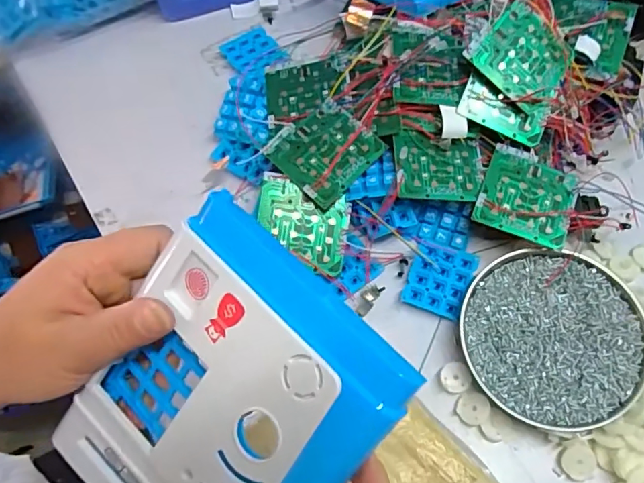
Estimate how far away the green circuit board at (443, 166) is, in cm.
39.5
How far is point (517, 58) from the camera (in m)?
0.397
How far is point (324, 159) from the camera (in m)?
0.393
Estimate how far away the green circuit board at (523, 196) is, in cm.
39.4
